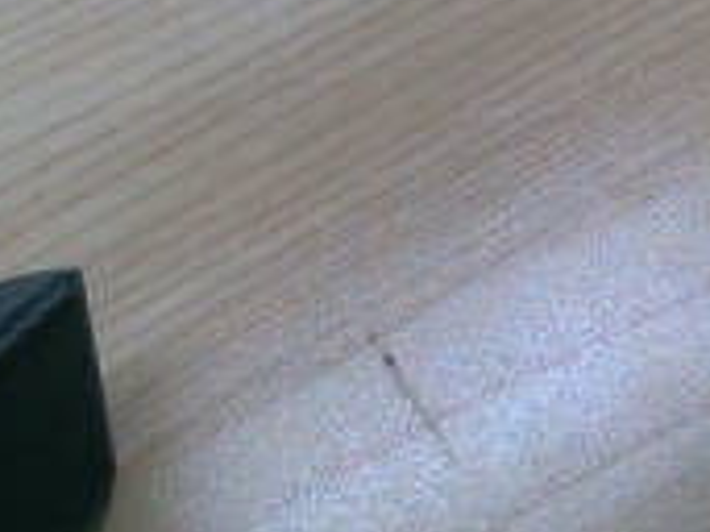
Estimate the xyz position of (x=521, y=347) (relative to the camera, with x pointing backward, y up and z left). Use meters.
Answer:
(-0.099, -0.009, -0.019)

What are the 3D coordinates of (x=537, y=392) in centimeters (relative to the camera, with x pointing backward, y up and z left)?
(-9.7, -1.4, -2.0)

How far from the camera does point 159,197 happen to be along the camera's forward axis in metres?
0.11

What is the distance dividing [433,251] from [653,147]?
31 mm

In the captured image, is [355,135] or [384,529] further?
[355,135]

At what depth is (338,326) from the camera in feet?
0.34

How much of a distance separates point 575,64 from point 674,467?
0.05m

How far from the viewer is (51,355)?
0.260ft

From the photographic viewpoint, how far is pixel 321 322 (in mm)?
103

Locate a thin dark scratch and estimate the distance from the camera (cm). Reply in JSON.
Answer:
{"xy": [421, 405], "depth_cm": 9.8}

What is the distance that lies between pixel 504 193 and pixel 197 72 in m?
0.04

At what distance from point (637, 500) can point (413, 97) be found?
5.7 cm

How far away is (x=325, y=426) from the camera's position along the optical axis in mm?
98

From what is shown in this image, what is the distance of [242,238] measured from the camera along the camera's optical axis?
109 mm

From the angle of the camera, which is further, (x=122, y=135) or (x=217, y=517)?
(x=122, y=135)

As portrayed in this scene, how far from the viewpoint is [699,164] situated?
0.11 metres

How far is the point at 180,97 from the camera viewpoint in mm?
119

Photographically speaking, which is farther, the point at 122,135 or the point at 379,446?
the point at 122,135
